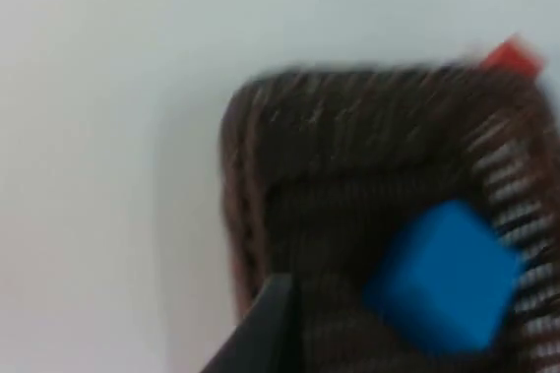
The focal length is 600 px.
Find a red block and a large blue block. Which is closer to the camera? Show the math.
Red block: at (510, 55), depth ≈ 39.3 cm
Large blue block: at (443, 284), depth ≈ 28.6 cm
Compare the depths: 28.6 < 39.3
Answer: large blue block
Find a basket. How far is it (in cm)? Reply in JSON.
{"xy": [336, 155], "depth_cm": 34.2}
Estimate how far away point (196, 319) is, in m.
0.308
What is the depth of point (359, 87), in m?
0.303
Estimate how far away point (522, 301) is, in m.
0.343
